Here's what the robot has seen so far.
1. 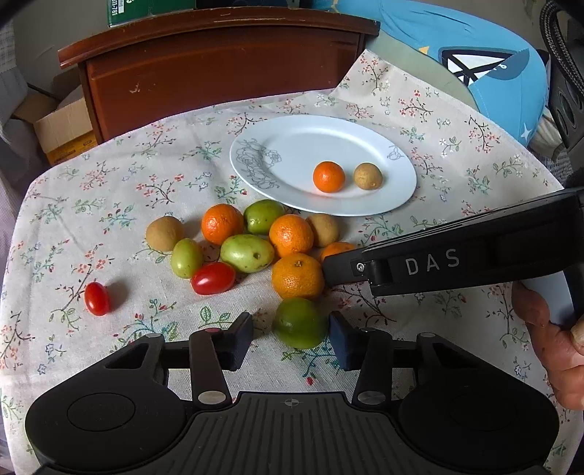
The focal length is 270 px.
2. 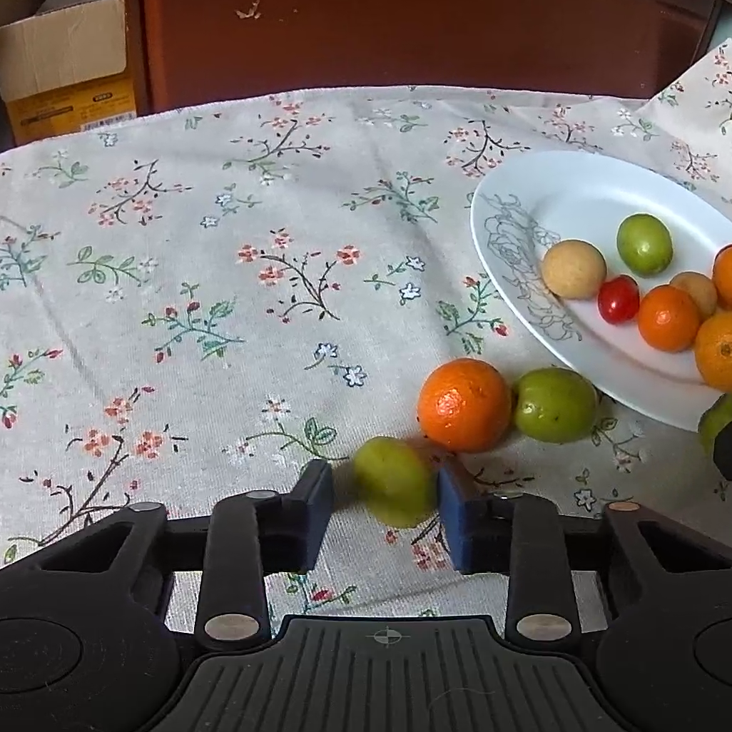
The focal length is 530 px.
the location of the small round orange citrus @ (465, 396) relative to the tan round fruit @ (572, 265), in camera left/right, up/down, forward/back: 54 millimetres to the left, 50 millimetres down and 51 millimetres back
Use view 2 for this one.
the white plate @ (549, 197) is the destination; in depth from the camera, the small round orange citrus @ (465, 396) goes farther
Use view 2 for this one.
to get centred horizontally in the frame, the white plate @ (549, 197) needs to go left.
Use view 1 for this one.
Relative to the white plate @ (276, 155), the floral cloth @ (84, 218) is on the left in the image.
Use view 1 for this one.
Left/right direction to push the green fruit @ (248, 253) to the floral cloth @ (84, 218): left.
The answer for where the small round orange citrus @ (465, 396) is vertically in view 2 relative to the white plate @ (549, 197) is down.
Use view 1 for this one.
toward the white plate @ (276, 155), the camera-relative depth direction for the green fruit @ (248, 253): farther
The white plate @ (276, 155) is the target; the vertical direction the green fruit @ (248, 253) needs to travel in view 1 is up.
